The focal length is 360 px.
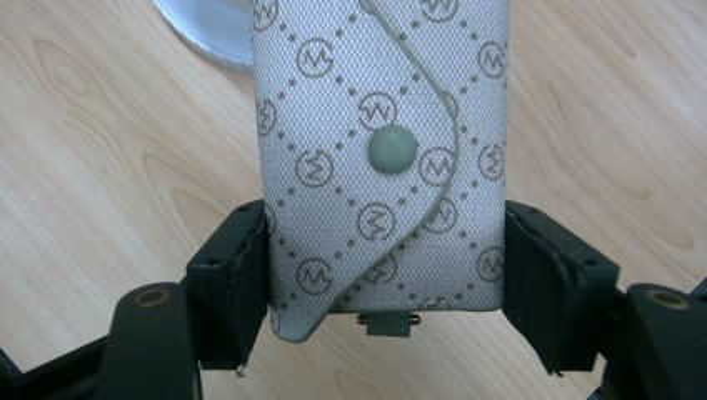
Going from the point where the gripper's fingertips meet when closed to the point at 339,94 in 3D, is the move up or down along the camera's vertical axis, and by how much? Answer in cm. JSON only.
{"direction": "up", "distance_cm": 3.0}

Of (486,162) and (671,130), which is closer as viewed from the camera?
(486,162)

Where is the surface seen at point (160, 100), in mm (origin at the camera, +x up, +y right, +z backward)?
(62, -117, -221)

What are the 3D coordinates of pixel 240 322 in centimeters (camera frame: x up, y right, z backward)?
(-2.4, -2.2, -7.2)

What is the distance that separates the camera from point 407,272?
8.3cm

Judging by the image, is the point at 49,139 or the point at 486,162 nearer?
the point at 486,162

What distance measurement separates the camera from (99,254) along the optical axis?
214mm

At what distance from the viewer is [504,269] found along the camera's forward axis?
8.8cm

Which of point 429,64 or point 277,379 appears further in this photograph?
point 277,379

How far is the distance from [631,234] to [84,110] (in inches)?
13.72

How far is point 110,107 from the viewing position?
220 mm

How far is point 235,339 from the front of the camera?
0.231ft

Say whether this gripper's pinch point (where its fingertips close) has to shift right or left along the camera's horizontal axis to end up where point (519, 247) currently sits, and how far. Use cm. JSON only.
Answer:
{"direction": "right", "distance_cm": 2.9}

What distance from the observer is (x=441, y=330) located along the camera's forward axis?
0.219m

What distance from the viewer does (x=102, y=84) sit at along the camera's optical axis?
0.220 m

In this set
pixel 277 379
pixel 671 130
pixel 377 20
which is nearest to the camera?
pixel 377 20

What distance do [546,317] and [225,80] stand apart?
21.5 cm

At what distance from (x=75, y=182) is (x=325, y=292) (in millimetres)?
211

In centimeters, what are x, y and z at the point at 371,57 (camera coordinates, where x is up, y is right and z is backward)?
(2.9, 0.4, -7.4)

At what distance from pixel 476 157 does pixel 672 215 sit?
0.233 meters

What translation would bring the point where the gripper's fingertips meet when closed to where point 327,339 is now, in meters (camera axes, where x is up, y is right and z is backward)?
(-0.075, -0.024, -0.104)

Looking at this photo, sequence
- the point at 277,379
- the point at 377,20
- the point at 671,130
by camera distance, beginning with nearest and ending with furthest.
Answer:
the point at 377,20 → the point at 277,379 → the point at 671,130

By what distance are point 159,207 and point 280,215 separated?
0.169 meters

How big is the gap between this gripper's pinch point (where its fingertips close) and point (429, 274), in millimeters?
32

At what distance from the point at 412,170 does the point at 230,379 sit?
194 millimetres

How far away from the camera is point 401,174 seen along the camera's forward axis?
7.7 cm

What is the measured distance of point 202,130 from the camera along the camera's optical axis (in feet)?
0.726
